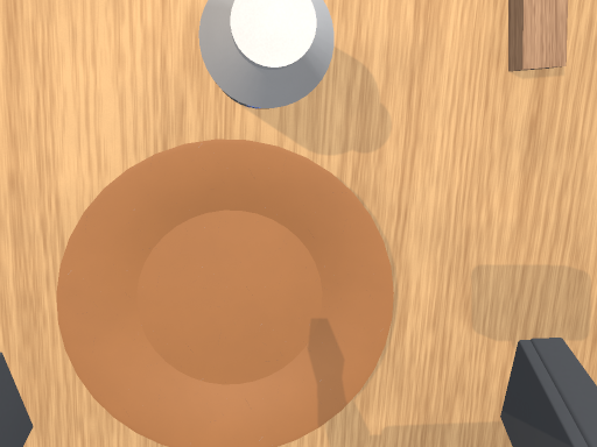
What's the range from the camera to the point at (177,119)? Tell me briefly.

0.326m, roughly.

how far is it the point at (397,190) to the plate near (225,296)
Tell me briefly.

Roughly 0.133m in a straight line.

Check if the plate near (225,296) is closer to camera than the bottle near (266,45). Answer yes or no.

no

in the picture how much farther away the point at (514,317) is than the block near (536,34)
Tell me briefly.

About 0.058m.

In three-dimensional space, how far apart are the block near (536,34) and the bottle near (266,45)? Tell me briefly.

I'd say 0.212m.

